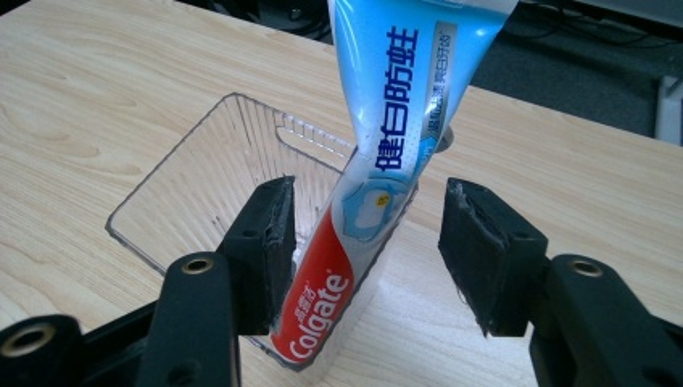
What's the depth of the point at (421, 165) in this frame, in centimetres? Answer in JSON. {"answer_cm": 12}
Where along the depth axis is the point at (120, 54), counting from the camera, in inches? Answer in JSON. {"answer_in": 16}
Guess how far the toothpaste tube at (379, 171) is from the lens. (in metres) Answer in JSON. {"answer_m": 0.11}
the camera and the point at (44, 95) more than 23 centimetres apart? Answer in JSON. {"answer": true}
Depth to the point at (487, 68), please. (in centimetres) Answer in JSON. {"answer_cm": 140}
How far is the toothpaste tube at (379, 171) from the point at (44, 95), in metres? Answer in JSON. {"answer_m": 0.41}
